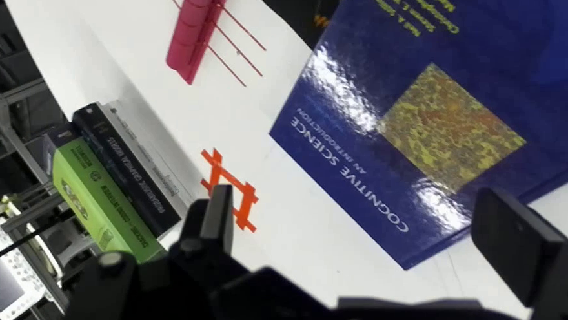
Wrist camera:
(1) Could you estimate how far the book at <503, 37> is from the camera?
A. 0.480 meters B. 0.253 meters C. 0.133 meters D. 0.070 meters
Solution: B
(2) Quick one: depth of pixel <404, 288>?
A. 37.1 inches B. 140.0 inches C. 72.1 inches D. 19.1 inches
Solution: D
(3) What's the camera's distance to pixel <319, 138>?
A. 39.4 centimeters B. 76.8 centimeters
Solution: A
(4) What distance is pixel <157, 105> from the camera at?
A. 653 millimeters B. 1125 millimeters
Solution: A
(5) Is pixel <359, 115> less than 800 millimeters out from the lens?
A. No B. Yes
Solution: B
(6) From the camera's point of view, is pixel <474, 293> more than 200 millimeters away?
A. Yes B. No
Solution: A
